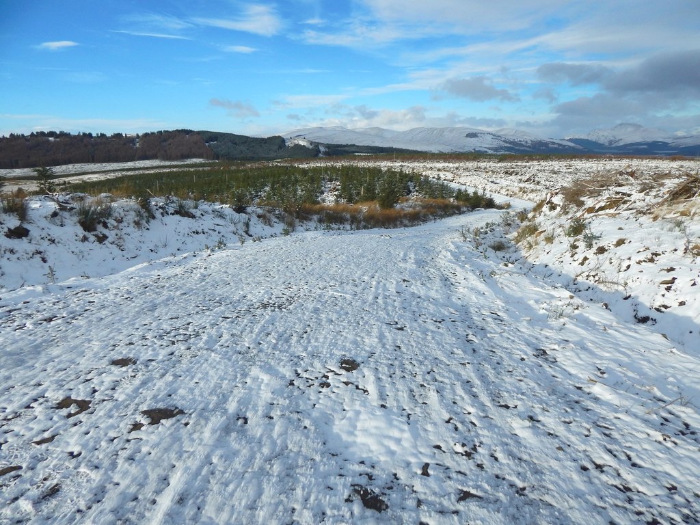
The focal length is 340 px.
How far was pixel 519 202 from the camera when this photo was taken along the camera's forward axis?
2716 cm

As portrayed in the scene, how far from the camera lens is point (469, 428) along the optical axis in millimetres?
2660

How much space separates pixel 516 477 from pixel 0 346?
5108mm

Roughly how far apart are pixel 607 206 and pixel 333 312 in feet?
27.6

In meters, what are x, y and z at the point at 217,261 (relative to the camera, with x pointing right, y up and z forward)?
(-3.17, 0.02, 8.12)

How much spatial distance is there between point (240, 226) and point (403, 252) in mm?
7807

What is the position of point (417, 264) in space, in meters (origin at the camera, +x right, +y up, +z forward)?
(1.59, -0.04, 8.01)

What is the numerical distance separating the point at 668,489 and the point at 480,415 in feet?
3.73

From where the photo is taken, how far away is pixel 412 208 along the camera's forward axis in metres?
23.1

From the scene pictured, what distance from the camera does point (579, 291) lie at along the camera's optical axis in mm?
5930

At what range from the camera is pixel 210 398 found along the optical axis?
9.57 ft

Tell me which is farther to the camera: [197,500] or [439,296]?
[439,296]

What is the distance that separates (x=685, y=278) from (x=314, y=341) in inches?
204

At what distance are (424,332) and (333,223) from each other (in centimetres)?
1461

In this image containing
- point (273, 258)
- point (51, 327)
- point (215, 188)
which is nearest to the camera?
point (51, 327)

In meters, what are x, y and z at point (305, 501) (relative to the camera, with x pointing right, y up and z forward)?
(-0.27, -1.45, 2.05)

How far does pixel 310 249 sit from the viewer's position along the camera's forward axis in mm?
9617

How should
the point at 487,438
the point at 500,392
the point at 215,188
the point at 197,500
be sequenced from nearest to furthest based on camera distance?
the point at 197,500 < the point at 487,438 < the point at 500,392 < the point at 215,188

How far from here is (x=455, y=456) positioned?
7.84 feet

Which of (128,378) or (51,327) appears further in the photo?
(51,327)

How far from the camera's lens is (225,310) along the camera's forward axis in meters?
4.90

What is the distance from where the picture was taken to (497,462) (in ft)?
7.68

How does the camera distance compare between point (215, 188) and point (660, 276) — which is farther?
point (215, 188)
